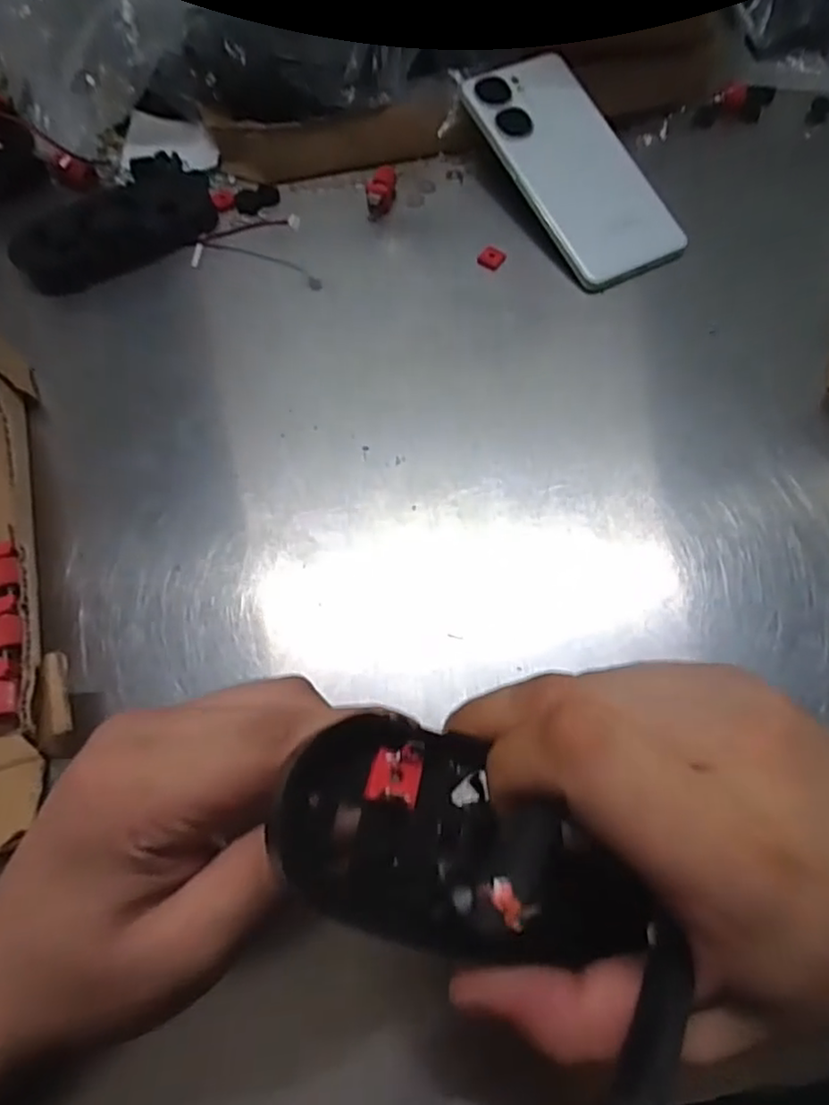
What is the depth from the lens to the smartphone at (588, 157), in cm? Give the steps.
Edge pixels: (504, 66), (639, 274)
Actual size across the line of sight ~ 15.3 cm
Size in pixels = sqrt((639 - 504)**2 + (274 - 66)**2) = 248 px
Focal length ~ 650 px
Depth = focal length * actual size / size in pixels = 650 * 15.3 / 248 = 40.1 cm
